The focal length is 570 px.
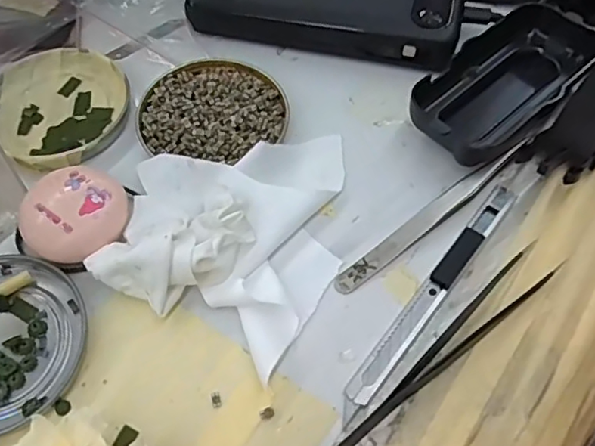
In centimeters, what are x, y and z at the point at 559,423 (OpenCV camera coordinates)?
(10.3, 7.9, 23.2)

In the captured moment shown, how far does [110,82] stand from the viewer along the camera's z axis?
0.323 metres

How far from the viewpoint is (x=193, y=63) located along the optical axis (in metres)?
0.320

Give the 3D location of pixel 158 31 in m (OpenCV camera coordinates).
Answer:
(-0.084, -0.116, 0.341)

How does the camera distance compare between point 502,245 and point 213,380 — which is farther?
point 502,245

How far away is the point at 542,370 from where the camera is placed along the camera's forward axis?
239mm

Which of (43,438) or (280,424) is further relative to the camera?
(280,424)

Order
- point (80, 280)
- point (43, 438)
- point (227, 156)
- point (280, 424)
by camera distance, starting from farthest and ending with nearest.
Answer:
1. point (227, 156)
2. point (80, 280)
3. point (280, 424)
4. point (43, 438)

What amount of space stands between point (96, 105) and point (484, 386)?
0.800 ft

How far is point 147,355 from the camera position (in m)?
0.246

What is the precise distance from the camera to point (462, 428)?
0.749 feet

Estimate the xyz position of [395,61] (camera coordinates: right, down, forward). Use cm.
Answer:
(5.5, -9.1, 32.5)

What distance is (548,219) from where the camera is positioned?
27.2 cm

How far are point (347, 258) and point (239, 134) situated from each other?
8.5 cm

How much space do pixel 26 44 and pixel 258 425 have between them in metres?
0.257

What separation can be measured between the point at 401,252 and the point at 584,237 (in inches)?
3.25

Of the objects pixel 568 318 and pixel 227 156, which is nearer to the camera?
pixel 568 318

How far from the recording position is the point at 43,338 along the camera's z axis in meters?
0.247

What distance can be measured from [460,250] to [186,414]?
141 millimetres

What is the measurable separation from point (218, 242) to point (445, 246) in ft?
0.346

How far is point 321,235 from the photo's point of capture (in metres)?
0.276

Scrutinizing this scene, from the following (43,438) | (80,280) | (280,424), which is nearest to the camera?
(43,438)

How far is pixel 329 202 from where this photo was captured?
11.07 inches
